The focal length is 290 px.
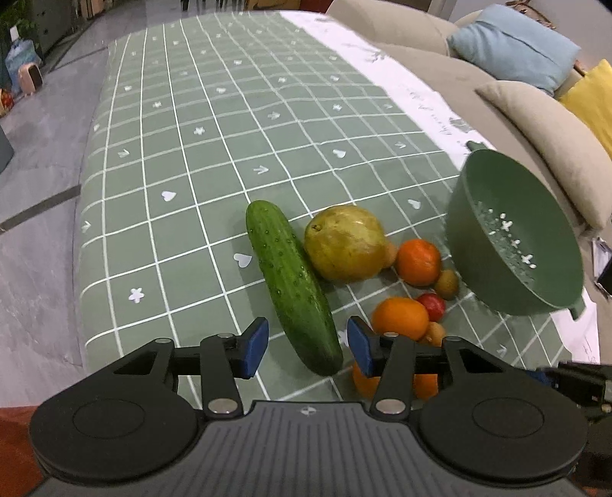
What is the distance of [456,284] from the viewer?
237 mm

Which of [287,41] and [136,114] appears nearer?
[136,114]

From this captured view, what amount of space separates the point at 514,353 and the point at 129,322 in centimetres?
37.3

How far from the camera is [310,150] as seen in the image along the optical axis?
31.7 cm

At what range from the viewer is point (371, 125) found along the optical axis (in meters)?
0.366

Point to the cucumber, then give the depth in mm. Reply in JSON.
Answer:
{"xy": [290, 283], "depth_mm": 200}

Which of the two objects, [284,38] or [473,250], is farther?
[284,38]

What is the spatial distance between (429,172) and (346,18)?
0.761 m

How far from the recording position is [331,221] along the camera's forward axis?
20.1 centimetres

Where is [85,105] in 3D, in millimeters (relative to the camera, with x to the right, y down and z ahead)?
(-1093, -739, 932)

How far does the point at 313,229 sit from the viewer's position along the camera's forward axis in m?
0.207

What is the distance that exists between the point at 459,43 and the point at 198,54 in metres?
0.897

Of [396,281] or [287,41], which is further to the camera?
[287,41]

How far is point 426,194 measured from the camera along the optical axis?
315mm

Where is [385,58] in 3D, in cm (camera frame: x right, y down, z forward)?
(18.2, -46.2, 53.4)

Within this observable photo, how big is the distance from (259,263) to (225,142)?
173 mm

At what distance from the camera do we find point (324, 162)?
1.019ft

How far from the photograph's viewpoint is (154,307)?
0.673 feet
